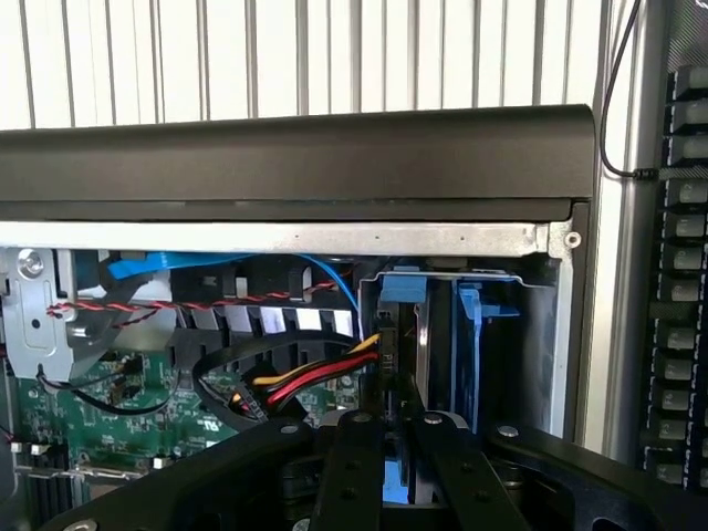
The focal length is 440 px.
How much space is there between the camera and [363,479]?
7.9 centimetres

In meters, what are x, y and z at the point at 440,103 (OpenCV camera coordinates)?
(0.062, -0.118, 0.307)

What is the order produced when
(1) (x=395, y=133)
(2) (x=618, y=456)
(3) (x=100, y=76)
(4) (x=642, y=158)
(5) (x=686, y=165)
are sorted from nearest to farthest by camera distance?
(1) (x=395, y=133)
(5) (x=686, y=165)
(4) (x=642, y=158)
(2) (x=618, y=456)
(3) (x=100, y=76)

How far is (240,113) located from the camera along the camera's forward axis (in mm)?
336

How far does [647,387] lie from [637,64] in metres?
0.207

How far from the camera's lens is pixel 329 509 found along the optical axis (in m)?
0.070

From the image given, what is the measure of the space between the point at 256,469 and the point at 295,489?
13mm

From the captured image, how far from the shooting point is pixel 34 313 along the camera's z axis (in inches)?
10.46

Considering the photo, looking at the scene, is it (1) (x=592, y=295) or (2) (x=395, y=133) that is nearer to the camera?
(2) (x=395, y=133)

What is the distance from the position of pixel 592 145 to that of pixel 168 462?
359 millimetres

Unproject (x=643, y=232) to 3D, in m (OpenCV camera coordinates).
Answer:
(0.189, -0.024, 0.282)

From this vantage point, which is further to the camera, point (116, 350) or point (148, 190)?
point (116, 350)

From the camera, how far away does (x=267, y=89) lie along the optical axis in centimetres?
33.0

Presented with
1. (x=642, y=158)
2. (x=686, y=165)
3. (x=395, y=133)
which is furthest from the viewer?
(x=642, y=158)

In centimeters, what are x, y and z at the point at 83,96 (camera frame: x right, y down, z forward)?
(-22.5, -14.5, 35.9)

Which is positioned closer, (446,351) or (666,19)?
(446,351)

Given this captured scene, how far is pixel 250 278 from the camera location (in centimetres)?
22.8

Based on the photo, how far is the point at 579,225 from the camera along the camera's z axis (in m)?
0.134

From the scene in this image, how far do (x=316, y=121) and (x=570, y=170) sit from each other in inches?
3.32

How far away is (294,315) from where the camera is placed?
23.4 centimetres

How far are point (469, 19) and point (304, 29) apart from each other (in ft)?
0.388

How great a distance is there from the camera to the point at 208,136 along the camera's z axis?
15.8 centimetres

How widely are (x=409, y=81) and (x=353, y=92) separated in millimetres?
41
